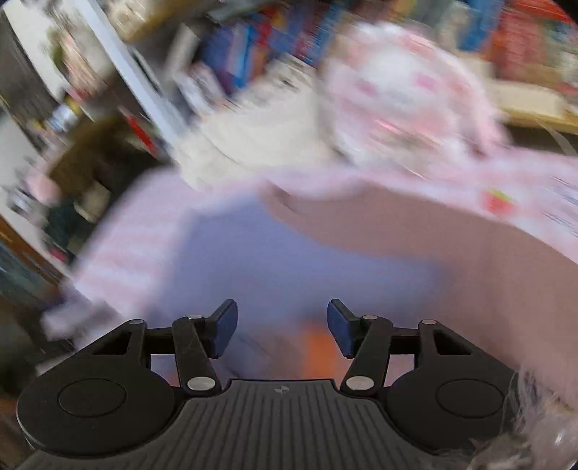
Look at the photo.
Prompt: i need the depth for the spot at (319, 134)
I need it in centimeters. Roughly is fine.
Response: 35 cm

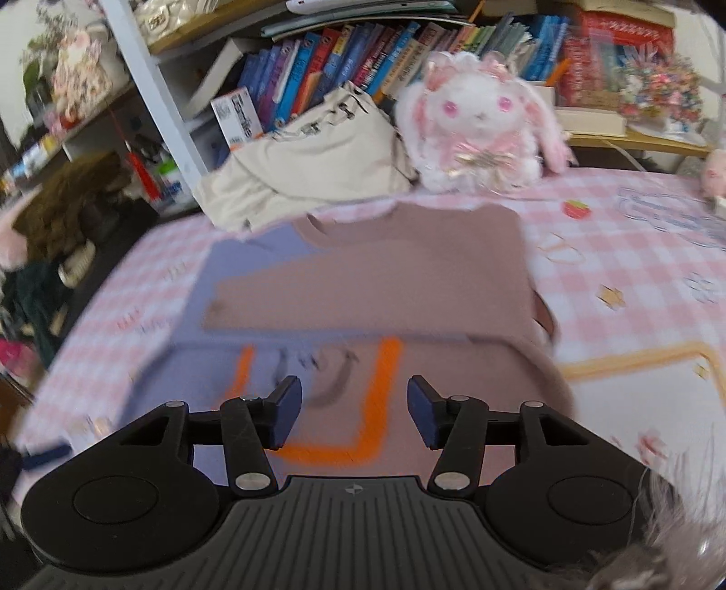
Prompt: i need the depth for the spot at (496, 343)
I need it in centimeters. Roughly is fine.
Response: 23 cm

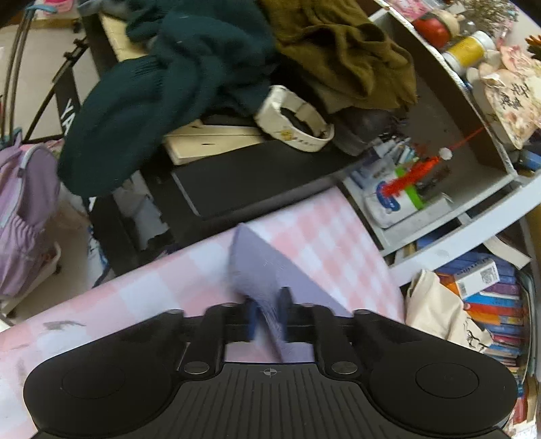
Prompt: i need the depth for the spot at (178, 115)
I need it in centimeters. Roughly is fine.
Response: 15 cm

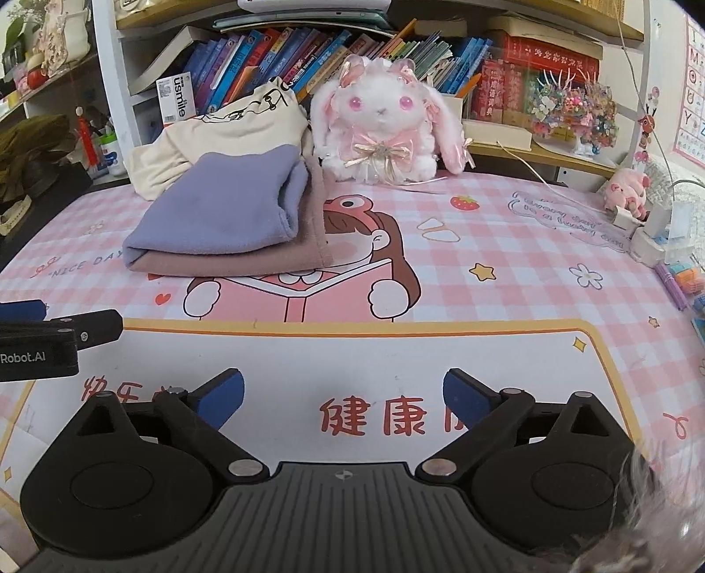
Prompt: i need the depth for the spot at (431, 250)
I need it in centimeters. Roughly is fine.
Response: 30 cm

